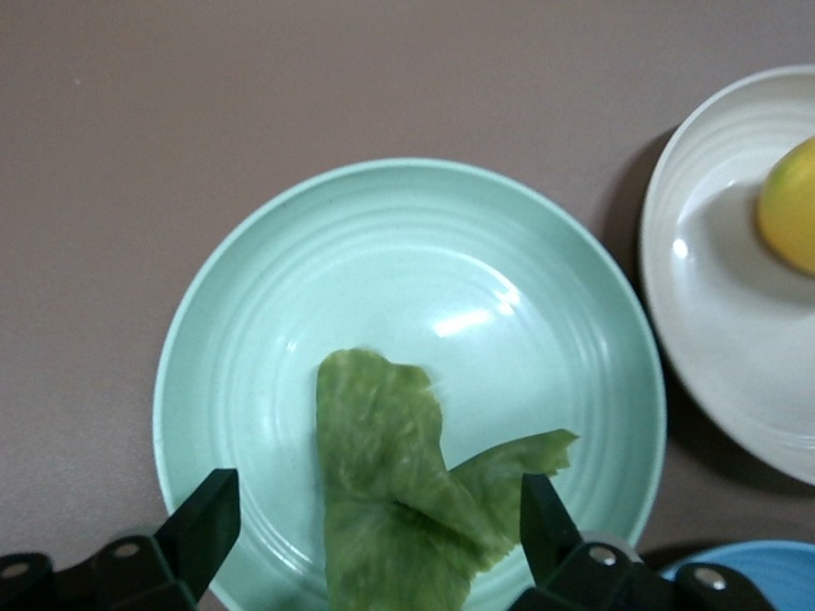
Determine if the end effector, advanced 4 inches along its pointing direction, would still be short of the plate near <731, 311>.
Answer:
No.
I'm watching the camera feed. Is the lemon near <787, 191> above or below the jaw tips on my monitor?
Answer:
Above.
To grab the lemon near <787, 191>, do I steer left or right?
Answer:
right
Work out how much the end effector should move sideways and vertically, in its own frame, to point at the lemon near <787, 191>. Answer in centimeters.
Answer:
right 17.5; up 11.0
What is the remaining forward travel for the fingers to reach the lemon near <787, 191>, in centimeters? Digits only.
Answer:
6.1
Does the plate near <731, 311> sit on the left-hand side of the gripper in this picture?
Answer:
No.
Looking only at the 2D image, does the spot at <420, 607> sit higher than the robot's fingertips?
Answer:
No.
